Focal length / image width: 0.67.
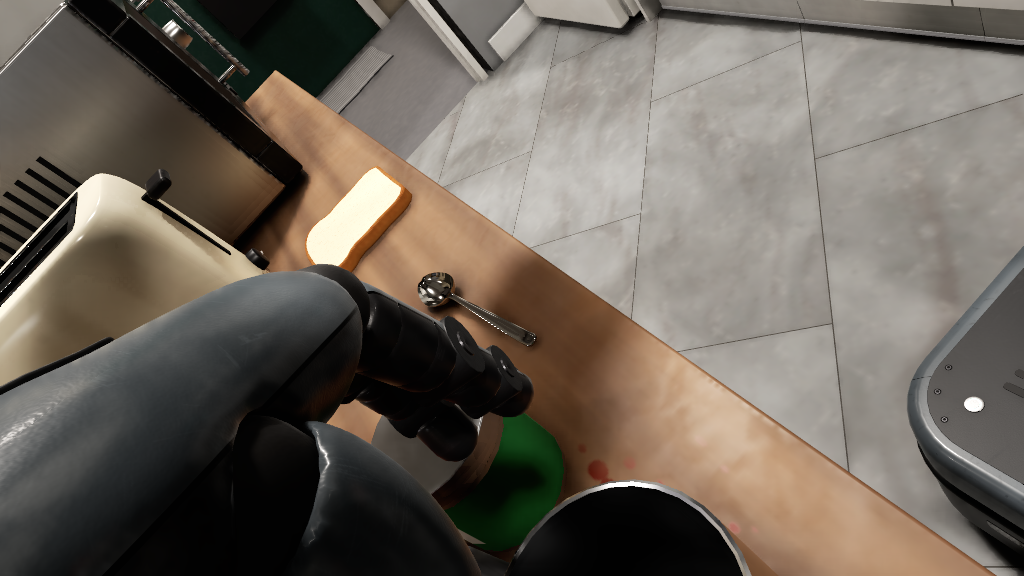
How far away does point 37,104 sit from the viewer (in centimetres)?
67.9

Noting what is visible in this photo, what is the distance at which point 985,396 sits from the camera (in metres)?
0.86

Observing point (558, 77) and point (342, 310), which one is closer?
point (342, 310)

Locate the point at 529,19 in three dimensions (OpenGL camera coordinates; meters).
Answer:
(0.071, 1.097, -2.814)

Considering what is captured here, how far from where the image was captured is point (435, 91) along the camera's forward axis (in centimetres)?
309.3

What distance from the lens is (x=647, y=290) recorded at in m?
1.65

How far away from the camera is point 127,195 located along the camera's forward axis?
0.57 meters

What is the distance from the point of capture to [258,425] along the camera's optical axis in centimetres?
8.5

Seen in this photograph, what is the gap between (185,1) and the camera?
11.738 feet

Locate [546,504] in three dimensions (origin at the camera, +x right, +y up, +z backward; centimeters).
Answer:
(1.7, -10.9, -34.7)

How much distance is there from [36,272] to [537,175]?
179.1cm

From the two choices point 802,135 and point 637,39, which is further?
point 637,39

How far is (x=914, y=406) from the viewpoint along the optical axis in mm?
912

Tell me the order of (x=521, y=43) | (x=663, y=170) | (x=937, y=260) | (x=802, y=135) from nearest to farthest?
(x=937, y=260) → (x=802, y=135) → (x=663, y=170) → (x=521, y=43)

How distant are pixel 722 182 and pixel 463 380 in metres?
1.65

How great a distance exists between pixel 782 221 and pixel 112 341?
1.59 m

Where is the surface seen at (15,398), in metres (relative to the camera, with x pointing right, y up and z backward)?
(-0.052, -0.012, -0.073)

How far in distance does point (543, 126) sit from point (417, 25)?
1.75m

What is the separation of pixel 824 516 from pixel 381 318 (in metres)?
0.22

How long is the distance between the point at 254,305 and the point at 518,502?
0.26 meters

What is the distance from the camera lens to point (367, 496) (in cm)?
8.5

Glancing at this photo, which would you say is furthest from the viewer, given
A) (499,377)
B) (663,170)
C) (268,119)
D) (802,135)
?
(663,170)

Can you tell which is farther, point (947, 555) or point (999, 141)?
point (999, 141)
